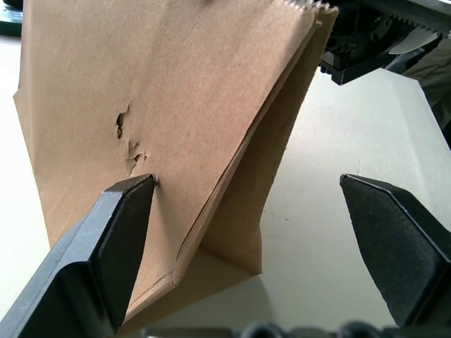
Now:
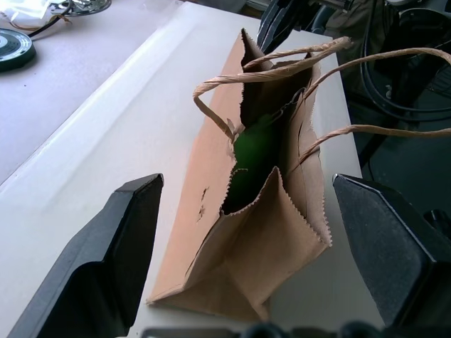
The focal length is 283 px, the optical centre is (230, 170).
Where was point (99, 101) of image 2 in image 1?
hidden
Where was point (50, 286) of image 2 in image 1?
on the gripper
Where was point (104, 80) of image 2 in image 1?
hidden
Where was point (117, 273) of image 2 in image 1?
on the gripper
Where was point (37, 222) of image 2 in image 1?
out of view
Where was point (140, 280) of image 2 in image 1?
on the gripper
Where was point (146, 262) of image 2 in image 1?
on the gripper
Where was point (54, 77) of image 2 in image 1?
hidden
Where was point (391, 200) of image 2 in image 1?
on the gripper
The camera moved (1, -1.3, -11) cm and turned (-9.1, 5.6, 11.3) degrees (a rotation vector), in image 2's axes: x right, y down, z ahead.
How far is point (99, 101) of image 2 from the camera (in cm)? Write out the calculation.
Match in image 1: hidden, so can't triangulate
Estimated depth ≈ 35.5 cm
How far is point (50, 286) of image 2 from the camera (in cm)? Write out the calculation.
Match in image 1: it moves with the camera, so can't triangulate
Estimated depth ≈ 5.7 cm
